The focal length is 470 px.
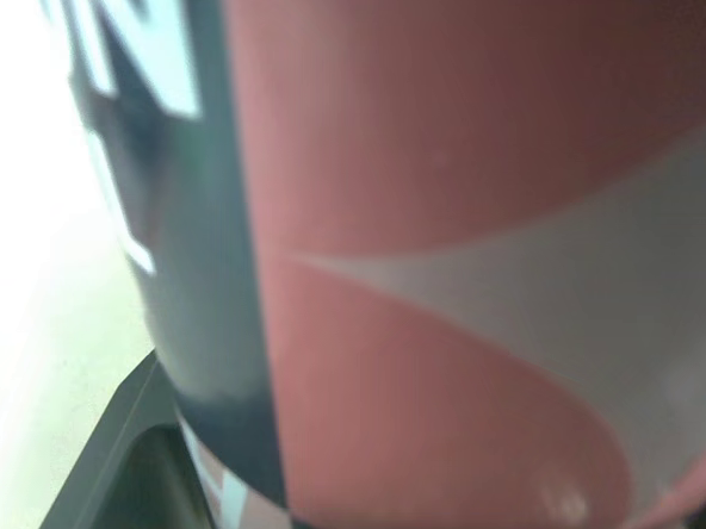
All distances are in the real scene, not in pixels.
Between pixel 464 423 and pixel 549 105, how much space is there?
3.2 cm

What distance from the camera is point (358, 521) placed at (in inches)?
2.71

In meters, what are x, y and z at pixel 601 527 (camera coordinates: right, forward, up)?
(0.035, 0.065, -0.037)

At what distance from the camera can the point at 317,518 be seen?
0.070m

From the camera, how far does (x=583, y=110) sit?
0.037 m

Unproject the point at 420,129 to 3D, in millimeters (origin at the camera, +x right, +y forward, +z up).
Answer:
(5, 37, 11)

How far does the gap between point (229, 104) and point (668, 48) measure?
0.036m

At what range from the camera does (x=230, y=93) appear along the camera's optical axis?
0.133 feet

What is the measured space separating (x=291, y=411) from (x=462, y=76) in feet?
0.132

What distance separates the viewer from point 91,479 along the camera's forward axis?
61 mm

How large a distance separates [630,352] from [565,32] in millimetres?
31

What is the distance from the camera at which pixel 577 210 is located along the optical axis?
0.041 meters

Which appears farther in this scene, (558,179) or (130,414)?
(130,414)

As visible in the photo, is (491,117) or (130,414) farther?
(130,414)

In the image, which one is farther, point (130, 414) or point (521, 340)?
point (130, 414)

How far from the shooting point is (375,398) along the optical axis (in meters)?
0.049

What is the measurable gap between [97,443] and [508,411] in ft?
0.177

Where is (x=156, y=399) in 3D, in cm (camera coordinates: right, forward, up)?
(-2.9, 6.9, -2.0)

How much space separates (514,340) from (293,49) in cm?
3.2

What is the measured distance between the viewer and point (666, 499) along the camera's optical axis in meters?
0.063

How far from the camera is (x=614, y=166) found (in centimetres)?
4.0
